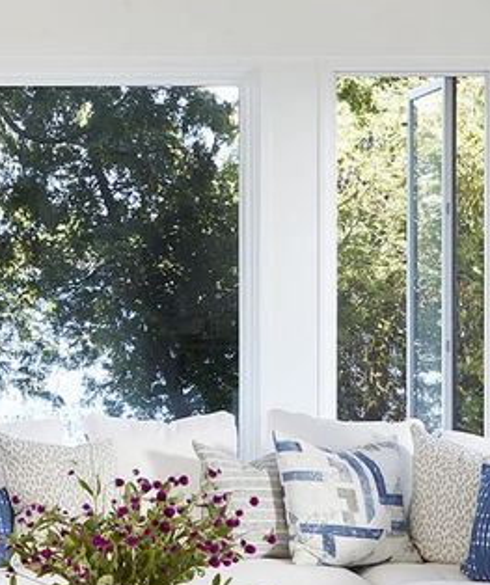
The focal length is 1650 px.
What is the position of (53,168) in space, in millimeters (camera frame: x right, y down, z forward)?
(-769, -496, 6594)

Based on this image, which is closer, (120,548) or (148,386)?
(120,548)

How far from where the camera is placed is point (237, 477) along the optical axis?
5.75 meters

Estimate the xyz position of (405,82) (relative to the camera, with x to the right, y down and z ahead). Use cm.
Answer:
(64, -84, 665)

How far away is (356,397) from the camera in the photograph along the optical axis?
6.63 metres

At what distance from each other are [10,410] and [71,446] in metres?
0.60

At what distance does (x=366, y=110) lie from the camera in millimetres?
6620

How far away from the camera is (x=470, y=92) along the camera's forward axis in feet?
21.8

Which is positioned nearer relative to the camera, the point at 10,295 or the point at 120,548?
the point at 120,548

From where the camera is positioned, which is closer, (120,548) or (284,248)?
(120,548)

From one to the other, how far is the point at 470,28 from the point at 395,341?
1.27 metres

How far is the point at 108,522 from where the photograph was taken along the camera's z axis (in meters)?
3.55

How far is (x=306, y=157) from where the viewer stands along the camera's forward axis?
21.5ft

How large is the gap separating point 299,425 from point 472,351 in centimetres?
94

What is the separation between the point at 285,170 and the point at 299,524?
157cm

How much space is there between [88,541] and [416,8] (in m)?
3.58

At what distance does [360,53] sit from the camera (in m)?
6.52

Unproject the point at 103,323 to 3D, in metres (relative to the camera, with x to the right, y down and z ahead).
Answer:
(-0.57, 0.12, 6.61)

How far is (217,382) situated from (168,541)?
3102 millimetres

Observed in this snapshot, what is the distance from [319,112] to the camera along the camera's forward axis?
6.56 meters

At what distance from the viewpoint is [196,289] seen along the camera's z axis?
6.65 m
